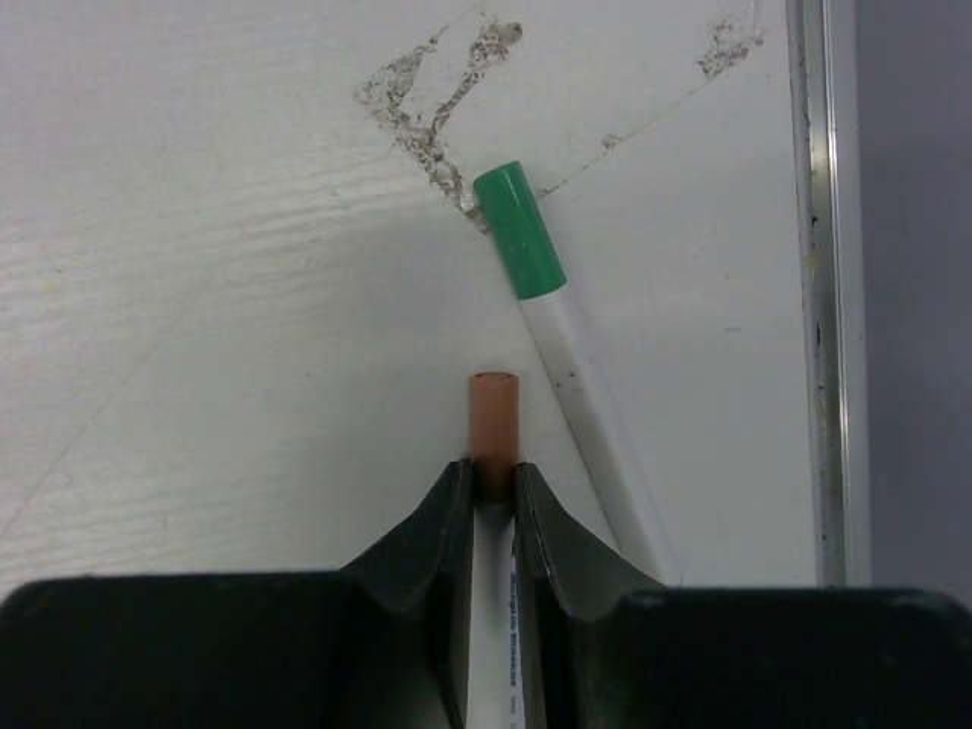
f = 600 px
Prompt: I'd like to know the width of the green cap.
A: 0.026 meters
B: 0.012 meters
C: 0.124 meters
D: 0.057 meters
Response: B: 0.012 meters

